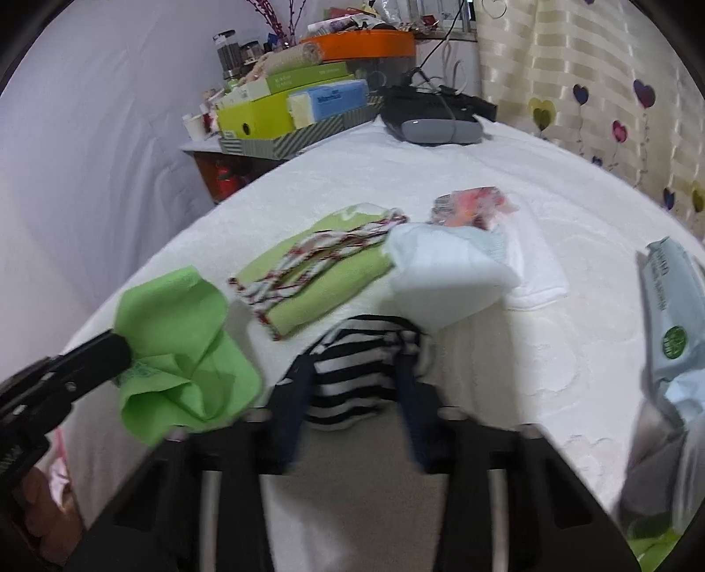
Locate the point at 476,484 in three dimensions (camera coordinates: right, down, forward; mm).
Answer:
(29, 45, 47)

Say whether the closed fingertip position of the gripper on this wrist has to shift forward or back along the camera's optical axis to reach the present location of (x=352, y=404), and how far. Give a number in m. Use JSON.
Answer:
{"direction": "back", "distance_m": 0.021}

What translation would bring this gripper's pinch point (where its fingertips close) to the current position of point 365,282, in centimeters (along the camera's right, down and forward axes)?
(0.7, -4.4, 3.4)

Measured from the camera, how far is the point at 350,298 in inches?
6.59

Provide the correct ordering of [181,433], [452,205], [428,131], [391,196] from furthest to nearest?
[428,131], [391,196], [452,205], [181,433]

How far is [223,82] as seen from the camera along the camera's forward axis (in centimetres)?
68.3

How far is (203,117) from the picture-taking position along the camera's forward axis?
0.67m

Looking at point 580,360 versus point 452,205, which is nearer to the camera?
point 580,360

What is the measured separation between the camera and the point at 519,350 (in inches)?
5.06

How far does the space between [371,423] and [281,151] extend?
390 mm

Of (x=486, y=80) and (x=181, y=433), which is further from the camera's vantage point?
(x=486, y=80)

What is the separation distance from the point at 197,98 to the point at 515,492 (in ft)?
3.74

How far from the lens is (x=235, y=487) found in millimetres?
47

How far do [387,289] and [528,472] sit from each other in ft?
0.43

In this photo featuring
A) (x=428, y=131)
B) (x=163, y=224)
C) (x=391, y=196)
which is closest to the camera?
(x=391, y=196)

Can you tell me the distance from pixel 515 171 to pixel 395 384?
29.4cm

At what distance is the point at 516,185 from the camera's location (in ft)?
0.77

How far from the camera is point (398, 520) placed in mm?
86

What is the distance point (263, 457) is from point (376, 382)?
0.06 meters

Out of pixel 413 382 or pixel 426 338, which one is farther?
pixel 426 338

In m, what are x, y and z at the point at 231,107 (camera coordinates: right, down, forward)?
(-0.219, -0.345, 0.373)

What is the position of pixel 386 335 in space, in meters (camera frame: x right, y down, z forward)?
(0.015, 0.018, 0.117)

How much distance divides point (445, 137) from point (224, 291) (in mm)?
321

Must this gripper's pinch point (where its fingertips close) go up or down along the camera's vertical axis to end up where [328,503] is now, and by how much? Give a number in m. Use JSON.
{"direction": "down", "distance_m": 0.057}

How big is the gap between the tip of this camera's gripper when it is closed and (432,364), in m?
0.04

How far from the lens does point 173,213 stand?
2.789 feet

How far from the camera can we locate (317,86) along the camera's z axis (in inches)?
14.58
